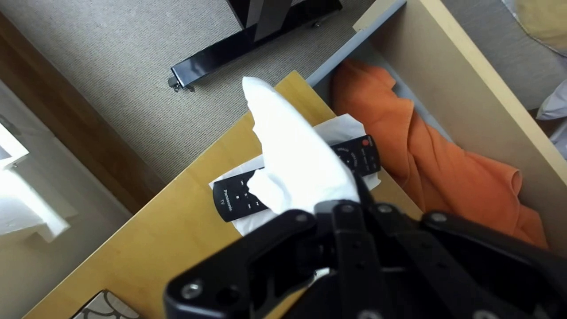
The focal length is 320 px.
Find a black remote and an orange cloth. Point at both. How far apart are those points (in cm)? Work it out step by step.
Black remote: at (237, 204), depth ≈ 38.0 cm
Orange cloth: at (453, 180), depth ≈ 65.8 cm
Offset across the image ≈ 39.7 cm
Depth offset = 65.8 - 38.0 = 27.8 cm
Total distance = √(offset across the image² + depth offset²) = √(39.7² + 27.8²) = 48.5 cm
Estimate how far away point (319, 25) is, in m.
1.199
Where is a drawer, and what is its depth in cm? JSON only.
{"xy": [414, 42], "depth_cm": 59.4}
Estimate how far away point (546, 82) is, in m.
0.940
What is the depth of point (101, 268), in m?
0.375
